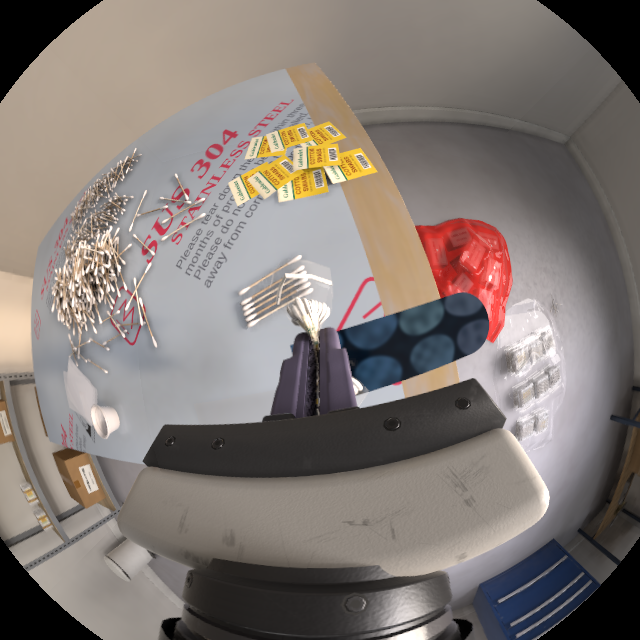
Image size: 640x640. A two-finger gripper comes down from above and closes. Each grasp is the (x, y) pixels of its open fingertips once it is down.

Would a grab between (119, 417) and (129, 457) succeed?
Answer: No

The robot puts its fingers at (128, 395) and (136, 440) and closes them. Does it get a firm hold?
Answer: No

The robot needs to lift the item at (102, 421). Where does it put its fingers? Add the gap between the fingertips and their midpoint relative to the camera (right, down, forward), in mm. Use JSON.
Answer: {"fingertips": [[103, 395], [119, 441]], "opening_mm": 75, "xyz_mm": [-323, 152, 232]}

